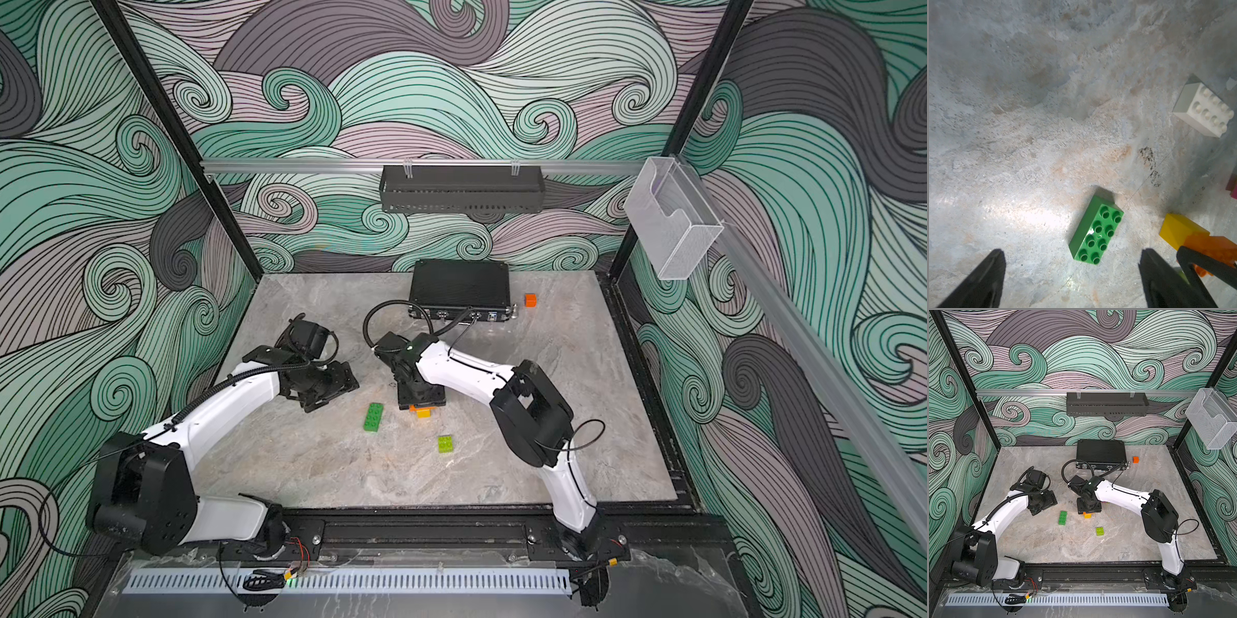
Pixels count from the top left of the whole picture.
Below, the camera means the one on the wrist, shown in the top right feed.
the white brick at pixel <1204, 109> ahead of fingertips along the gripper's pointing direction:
4.9 in
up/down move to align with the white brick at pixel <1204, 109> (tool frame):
Up by 1.9 in
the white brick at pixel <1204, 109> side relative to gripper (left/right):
Right
